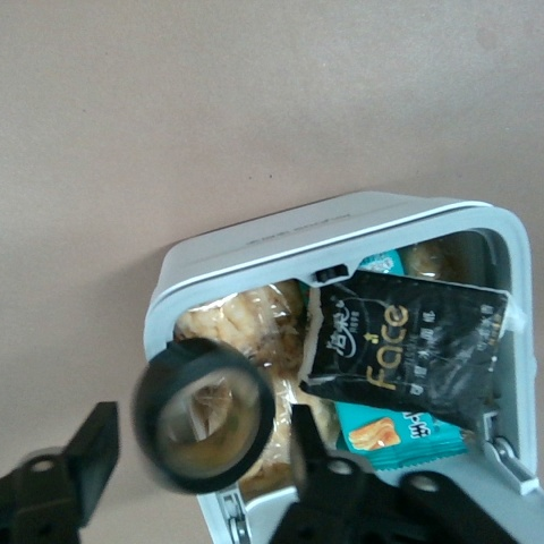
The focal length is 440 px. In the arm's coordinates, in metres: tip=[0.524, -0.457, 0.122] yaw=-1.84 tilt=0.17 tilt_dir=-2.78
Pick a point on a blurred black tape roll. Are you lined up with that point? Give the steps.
Blurred black tape roll: pixel (201, 417)
Spot straight below the gripper: (202, 442)
Gap right in the picture ≈ 0.000 m
Gap up in the picture ≈ 0.012 m
Picture right, in the arm's axes = (cos(yaw), sin(yaw)) = (cos(-1.84), sin(-1.84)) = (-0.266, -0.964)
Picture up, in the arm's axes = (-sin(yaw), cos(yaw)) = (0.964, -0.266)
Move = gap right × picture right + gap up × picture up = 0.000 × (-0.266, -0.964) + 0.012 × (0.964, -0.266) = (0.012, -0.003) m
New position = tip + move = (0.524, -0.457) + (0.012, -0.003) = (0.536, -0.460) m
Length of the move = √(0.012² + (-0.003)²) = 0.012 m
Lined up (within 0.02 m)? 0.012 < 0.02, so yes
